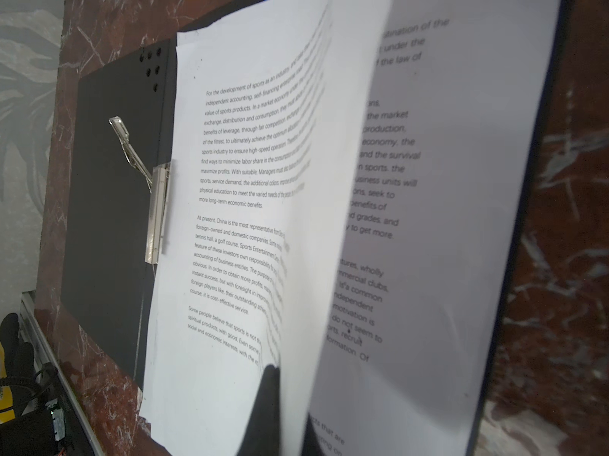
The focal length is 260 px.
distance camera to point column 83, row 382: 30.7cm
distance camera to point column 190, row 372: 19.0cm
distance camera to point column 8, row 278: 45.6cm
